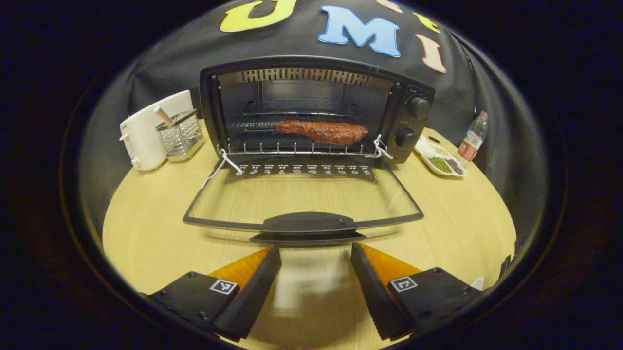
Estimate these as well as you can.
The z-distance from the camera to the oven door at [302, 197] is 9in.
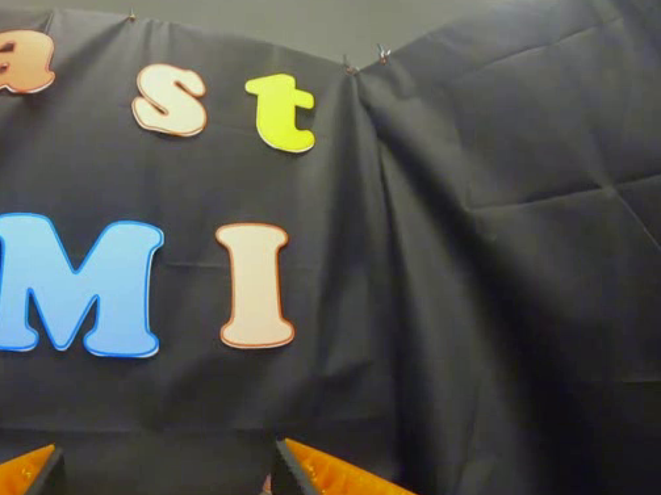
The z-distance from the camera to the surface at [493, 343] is 33in.
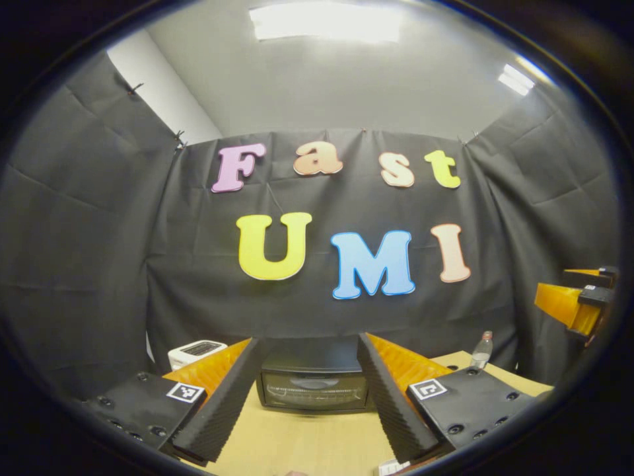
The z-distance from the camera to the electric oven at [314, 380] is 17in.
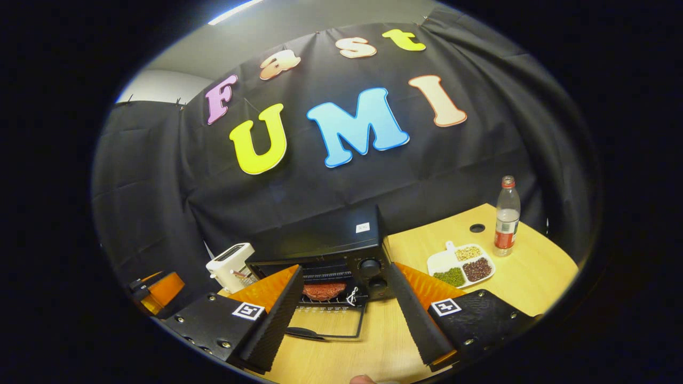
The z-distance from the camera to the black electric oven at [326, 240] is 14in.
